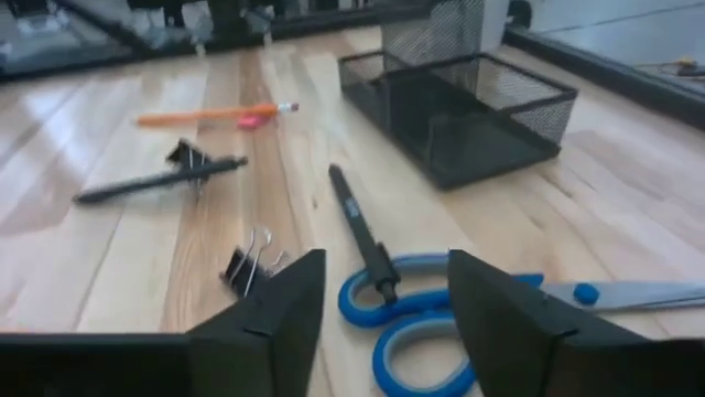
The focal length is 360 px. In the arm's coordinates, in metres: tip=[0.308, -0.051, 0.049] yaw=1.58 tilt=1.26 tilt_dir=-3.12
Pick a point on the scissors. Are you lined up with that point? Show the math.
Scissors: pixel (419, 320)
Spot straight below the gripper: (385, 361)
Error right in the image ≈ 0.016 m
Error up in the image ≈ 0.017 m
Image right, in the arm's axes = (cos(yaw), sin(yaw)) = (cos(1.58), sin(1.58)) = (-0.009, 1.000)
Image up, in the arm's axes = (-sin(yaw), cos(yaw)) = (-1.000, -0.009)
Move = error right * image right + error up * image up = 0.016 * (-0.009, 1.000) + 0.017 * (-1.000, -0.009) = (-0.017, 0.016) m
New position = tip + move = (0.308, -0.051) + (-0.017, 0.016) = (0.291, -0.035) m
Length of the move = sqrt((-0.017)^2 + 0.016^2) = 0.023 m
Lined up (within 0.02 m)? 0.023 >= 0.02, so no
